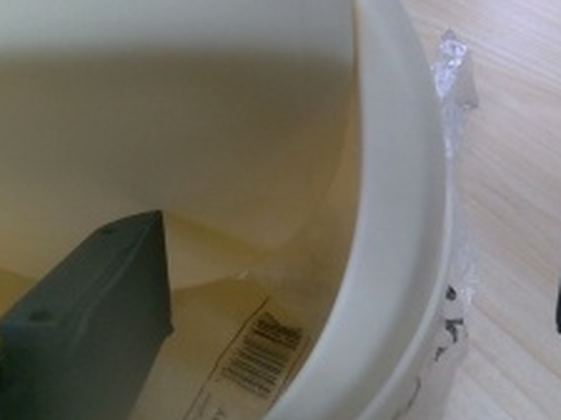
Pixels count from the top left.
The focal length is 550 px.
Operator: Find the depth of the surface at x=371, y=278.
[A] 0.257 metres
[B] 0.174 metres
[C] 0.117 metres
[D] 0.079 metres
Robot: D
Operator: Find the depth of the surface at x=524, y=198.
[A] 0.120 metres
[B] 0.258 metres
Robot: B
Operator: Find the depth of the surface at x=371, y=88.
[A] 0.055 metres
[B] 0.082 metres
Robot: B
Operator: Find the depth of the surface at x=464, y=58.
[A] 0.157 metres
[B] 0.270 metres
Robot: B
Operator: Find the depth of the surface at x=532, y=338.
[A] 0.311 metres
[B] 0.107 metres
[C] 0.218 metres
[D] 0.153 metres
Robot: C
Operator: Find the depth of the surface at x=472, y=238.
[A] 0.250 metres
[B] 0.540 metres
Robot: A
